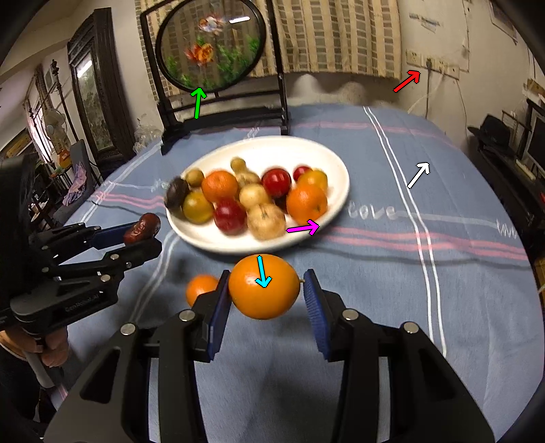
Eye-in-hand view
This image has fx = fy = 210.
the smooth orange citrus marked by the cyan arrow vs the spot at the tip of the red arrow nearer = smooth orange citrus marked by the cyan arrow
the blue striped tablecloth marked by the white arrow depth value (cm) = 29
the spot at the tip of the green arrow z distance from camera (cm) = 45
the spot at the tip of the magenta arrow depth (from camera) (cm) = 20
